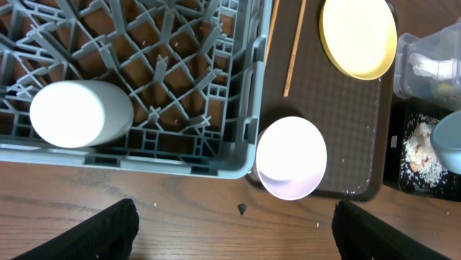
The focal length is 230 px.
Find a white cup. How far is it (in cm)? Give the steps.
Position in the image: (82, 113)
Endpoints: (80, 81), (82, 146)
Size in pixels = √((82 − 80)² + (146 − 81)²) = 65 px
Real size ≈ 5.6 cm
Depth = focal length × real size / size in pixels = 230 × 5.6 / 65 = 19.8 cm
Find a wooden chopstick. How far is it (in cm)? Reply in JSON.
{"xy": [300, 24], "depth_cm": 40.0}
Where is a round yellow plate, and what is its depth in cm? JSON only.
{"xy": [357, 24], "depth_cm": 44.6}
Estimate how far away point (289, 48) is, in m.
0.40
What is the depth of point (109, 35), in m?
0.29
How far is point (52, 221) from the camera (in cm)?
27.5
